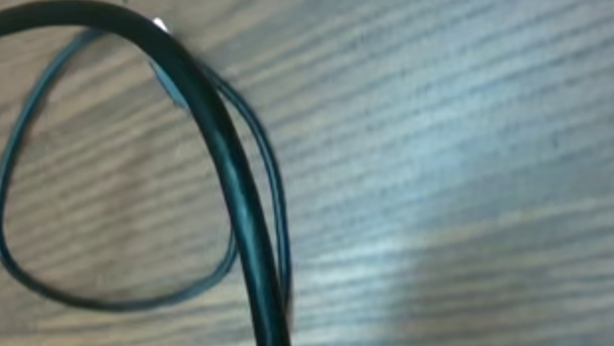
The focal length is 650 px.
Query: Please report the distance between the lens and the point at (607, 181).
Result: Relative to the camera, the point at (607, 181) sits at a depth of 9.9 inches.
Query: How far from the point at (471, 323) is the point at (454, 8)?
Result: From the point at (454, 8) to the point at (471, 323) it is 5.0 inches.
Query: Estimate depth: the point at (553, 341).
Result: The range from the camera to the point at (553, 341) is 9.9 inches.
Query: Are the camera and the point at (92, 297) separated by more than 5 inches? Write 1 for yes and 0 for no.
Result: 1
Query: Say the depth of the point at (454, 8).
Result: The depth of the point at (454, 8) is 10.7 inches.
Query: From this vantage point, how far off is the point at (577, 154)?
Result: The range from the camera to the point at (577, 154) is 10.0 inches.
